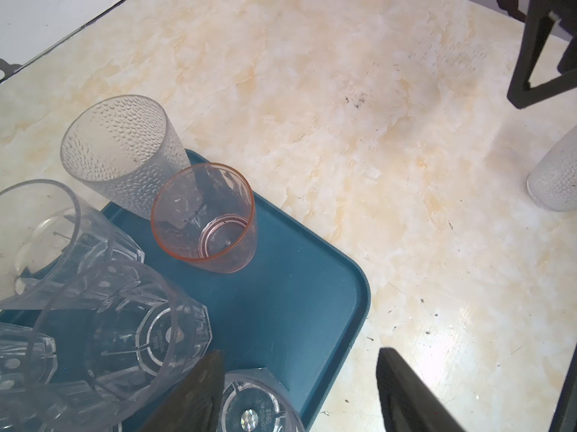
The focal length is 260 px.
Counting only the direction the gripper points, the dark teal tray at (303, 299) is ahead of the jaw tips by 119 mm.
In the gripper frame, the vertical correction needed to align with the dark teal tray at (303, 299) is 81 mm down.
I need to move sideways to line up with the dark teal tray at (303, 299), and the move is 8 mm to the right.
